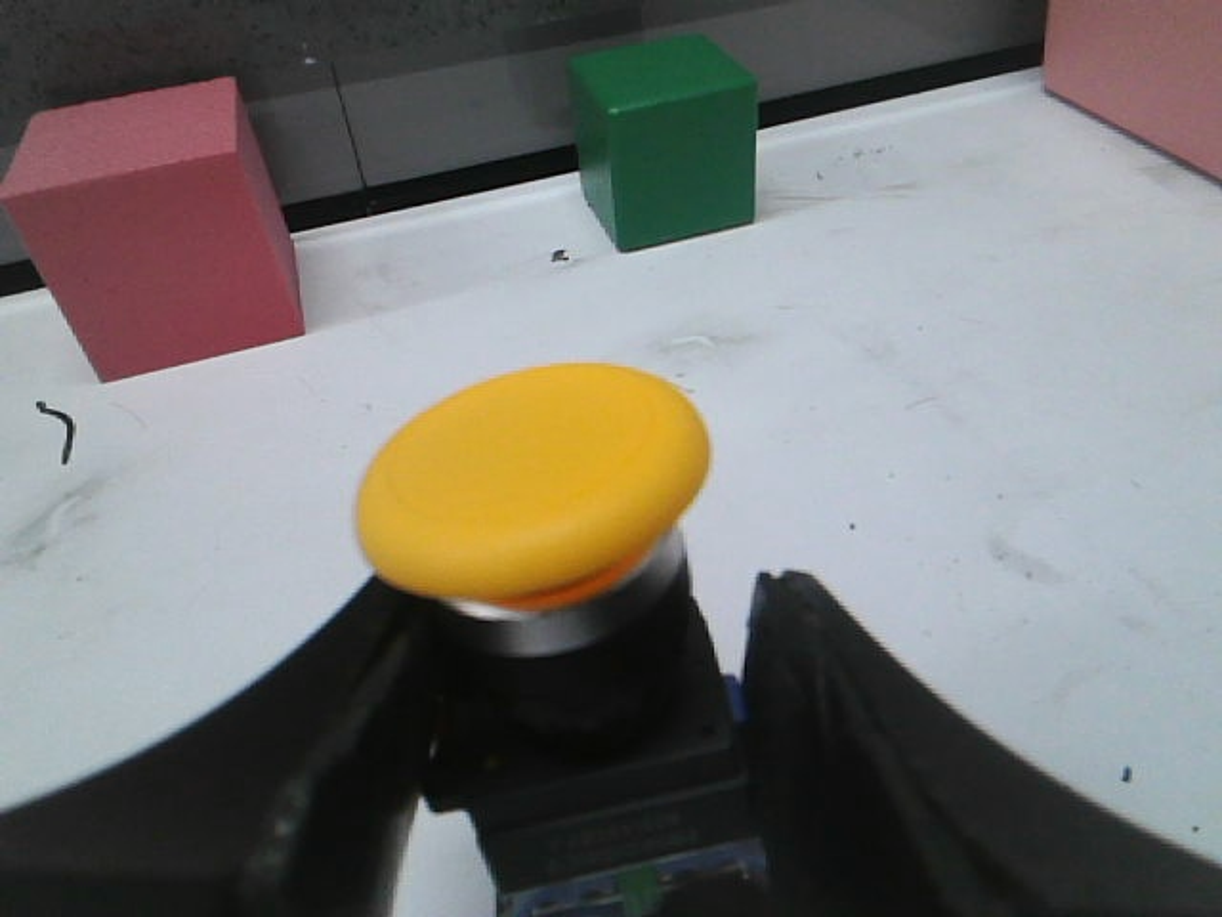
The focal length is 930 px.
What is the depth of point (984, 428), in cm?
23.0
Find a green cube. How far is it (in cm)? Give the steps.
Position in the image: (663, 109)
Edges: (653, 43), (685, 235)
Span in pixels = sqrt((685 - 653)^2 + (235 - 43)^2) = 195 px
True span ≈ 6.3 cm
Depth = focal length * true span / span in pixels = 930 * 6.3 / 195 = 30.0 cm
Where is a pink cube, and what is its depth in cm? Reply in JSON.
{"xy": [138, 195], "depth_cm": 24.7}
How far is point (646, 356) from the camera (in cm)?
26.4
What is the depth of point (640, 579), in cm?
10.1
